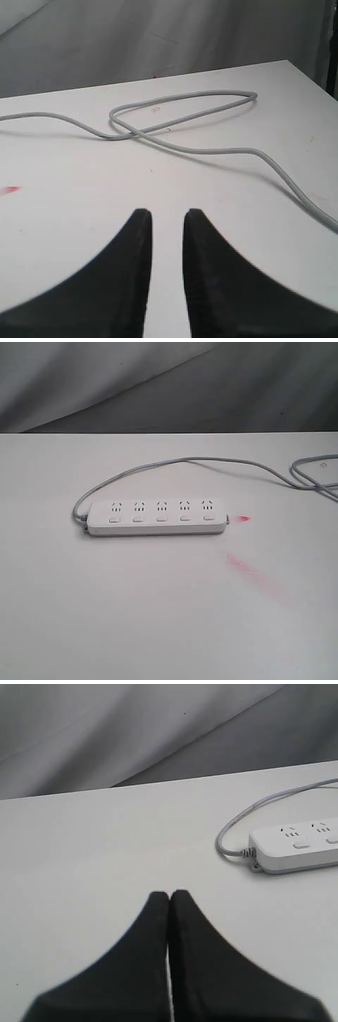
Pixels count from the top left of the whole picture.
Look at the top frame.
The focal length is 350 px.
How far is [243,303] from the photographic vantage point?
6.3 centimetres

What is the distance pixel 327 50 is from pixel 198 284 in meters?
1.063

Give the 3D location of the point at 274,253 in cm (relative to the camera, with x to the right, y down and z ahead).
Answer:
(9.7, 7.7, 32.7)

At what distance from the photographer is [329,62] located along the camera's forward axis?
98.1 centimetres

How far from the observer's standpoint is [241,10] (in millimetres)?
892

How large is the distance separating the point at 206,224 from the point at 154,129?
1.364 ft

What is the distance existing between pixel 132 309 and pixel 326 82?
1.120 metres

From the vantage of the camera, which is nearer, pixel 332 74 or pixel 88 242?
pixel 88 242

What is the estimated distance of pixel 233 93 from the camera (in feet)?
1.932

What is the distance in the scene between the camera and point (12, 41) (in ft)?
2.735

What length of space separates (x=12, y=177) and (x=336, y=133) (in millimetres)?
433

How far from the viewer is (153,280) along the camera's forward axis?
312 millimetres

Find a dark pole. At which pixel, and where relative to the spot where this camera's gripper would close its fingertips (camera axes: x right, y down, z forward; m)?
(336,42), offset (0.450, -0.369, 0.815)

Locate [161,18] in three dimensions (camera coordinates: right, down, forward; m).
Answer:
(-0.021, -0.384, 0.871)

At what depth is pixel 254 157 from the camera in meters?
0.444

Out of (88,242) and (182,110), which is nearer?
(88,242)

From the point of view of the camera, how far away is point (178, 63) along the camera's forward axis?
946 mm

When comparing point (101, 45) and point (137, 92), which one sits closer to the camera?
point (137, 92)
